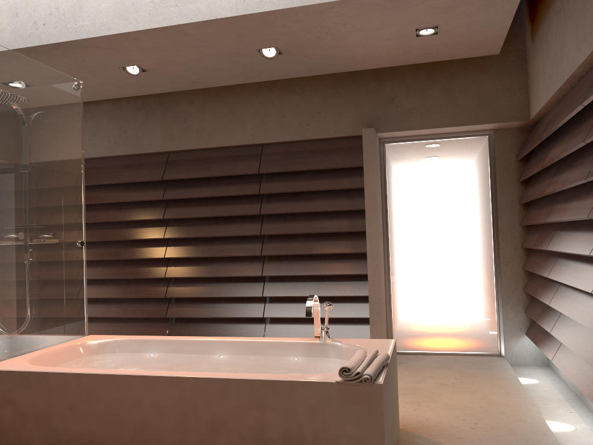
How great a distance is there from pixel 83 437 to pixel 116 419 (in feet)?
0.65

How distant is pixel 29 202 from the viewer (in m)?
2.96

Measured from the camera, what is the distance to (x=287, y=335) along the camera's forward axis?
15.2ft

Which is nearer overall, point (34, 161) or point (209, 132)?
point (34, 161)

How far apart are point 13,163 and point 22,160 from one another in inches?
2.9

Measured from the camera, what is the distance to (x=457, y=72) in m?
4.39

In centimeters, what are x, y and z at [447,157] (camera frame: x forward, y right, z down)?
(467, 137, -59)

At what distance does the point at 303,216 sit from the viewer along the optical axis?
4702 mm

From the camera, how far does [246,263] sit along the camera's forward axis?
4.81 m

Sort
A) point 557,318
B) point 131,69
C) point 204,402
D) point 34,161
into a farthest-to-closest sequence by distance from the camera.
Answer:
point 131,69 > point 557,318 > point 34,161 > point 204,402

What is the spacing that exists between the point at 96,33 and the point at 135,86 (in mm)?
1112

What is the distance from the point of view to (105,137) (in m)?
5.23

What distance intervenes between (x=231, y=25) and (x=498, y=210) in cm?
277

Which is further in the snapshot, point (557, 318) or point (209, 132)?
point (209, 132)

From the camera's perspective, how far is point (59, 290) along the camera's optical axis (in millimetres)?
3172

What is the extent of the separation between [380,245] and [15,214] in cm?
277

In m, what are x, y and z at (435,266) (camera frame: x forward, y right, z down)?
(4.68, 1.26, 0.40)

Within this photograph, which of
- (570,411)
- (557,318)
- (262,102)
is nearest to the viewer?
(570,411)

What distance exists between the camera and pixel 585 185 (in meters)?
2.96

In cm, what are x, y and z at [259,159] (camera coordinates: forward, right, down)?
(481, -34, -59)

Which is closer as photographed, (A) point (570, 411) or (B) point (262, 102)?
(A) point (570, 411)

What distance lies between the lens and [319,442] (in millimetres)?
2104

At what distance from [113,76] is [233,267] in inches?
77.3
